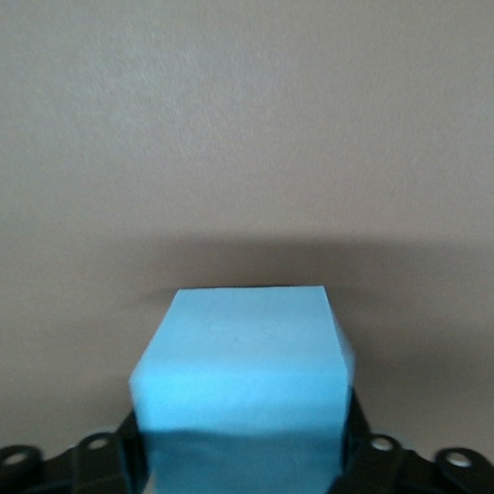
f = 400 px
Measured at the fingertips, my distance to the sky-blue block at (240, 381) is 5.3 cm.
